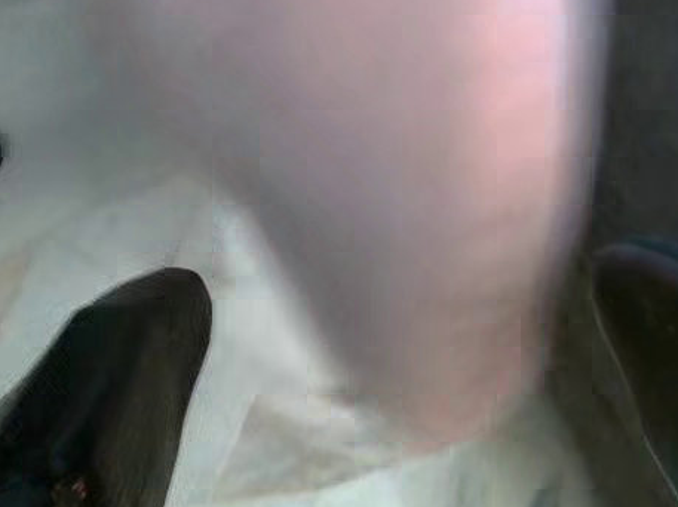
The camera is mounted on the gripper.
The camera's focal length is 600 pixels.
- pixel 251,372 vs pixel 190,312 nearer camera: pixel 190,312
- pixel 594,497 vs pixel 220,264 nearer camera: pixel 220,264
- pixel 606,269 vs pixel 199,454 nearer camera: pixel 606,269
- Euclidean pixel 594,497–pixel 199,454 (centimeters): 56.1
